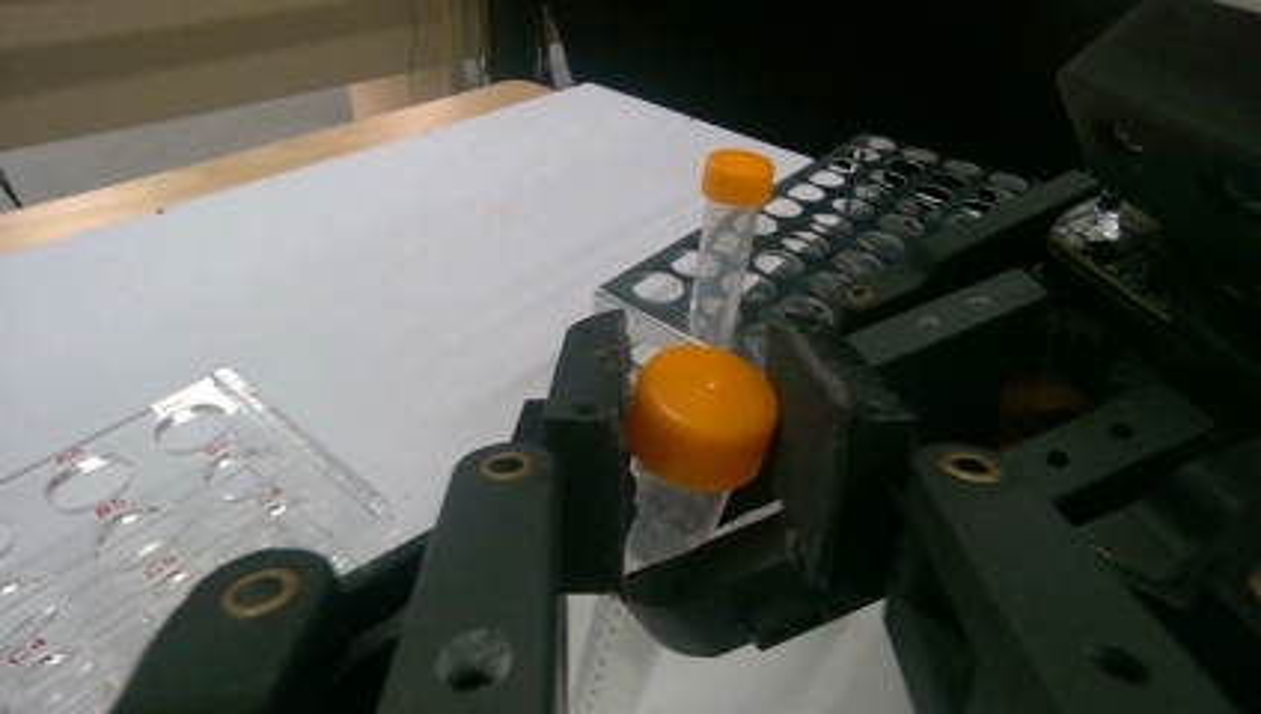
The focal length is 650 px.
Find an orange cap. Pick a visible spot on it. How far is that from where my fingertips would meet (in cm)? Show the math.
Where the fingertips would meet: pixel (687, 368), depth ≈ 11.2 cm
Orange cap: pixel (703, 412), depth ≈ 9.2 cm
Ahead = object depth - fingertip depth = 9.2 - 11.2 = -2.0 cm
Right of the fingertips ≈ 0.1 cm
Down from the fingertips ≈ 0.6 cm
Total distance = sqrt(ahead^2 + right^2 + down^2) = sqrt((-2.0)^2 + 0.1^2 + 0.6^2) = 2.1 cm
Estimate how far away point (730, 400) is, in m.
0.096
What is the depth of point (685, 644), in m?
0.110
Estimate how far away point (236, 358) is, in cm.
29.6
